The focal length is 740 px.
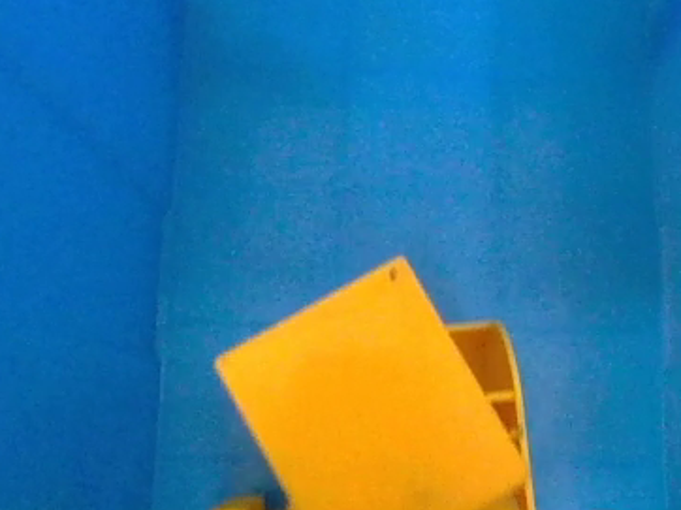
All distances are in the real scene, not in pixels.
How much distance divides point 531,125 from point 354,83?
0.156 ft

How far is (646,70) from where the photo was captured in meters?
0.193

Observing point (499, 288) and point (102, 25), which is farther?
point (499, 288)

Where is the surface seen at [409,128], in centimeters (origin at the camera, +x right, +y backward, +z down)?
(1.8, -19.3, -3.3)

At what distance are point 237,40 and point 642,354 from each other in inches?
5.21

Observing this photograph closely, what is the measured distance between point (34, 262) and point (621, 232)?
13.6cm

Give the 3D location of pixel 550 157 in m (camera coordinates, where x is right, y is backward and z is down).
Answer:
(0.055, -0.189, -0.026)

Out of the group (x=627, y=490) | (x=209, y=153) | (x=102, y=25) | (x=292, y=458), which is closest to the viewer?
(x=292, y=458)

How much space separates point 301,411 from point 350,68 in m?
0.113

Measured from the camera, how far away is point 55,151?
5.10 inches

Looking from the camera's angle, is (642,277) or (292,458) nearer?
(292,458)

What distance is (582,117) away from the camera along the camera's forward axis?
0.628 ft

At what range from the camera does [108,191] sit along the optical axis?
153 mm

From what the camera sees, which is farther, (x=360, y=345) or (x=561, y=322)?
(x=561, y=322)

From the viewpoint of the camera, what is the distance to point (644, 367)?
17.7 cm

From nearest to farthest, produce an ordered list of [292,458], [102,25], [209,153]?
[292,458] < [102,25] < [209,153]

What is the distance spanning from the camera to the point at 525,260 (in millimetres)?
184

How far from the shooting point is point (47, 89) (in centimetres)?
12.6

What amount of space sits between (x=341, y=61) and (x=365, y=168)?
0.030m

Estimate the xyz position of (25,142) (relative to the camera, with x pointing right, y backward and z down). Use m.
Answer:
(-0.048, -0.119, -0.017)

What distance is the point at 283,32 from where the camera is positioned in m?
0.199

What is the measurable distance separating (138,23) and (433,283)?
0.089 meters

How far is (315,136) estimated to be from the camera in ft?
0.634
